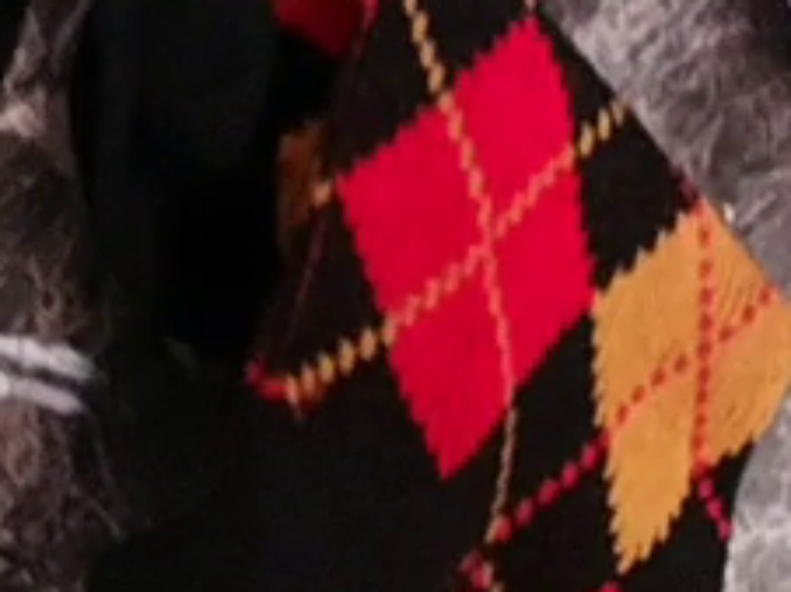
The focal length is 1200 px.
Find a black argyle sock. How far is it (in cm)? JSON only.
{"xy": [446, 548], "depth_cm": 13.7}
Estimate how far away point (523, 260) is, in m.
0.14
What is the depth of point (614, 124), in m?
0.15
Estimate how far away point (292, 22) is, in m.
0.16
